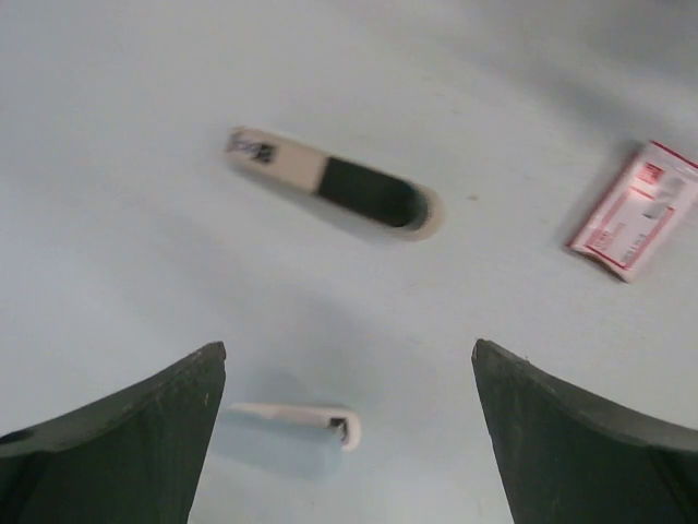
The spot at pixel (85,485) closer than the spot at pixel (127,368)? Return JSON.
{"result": true}
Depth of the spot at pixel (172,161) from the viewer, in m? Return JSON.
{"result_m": 0.339}
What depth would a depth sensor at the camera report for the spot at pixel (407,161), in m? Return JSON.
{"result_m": 0.288}
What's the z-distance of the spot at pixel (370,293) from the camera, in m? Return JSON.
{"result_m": 0.306}
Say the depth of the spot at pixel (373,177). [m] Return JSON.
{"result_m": 0.252}
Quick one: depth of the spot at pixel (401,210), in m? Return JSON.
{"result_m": 0.264}
